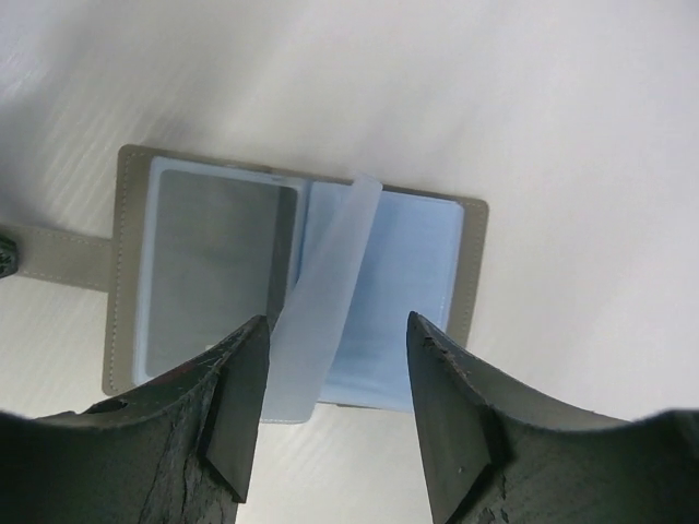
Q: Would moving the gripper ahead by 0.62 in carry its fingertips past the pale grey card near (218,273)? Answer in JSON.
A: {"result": false}
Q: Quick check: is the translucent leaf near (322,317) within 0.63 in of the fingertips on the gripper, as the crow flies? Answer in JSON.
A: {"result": false}
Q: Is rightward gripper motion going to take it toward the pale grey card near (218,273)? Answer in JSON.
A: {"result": false}
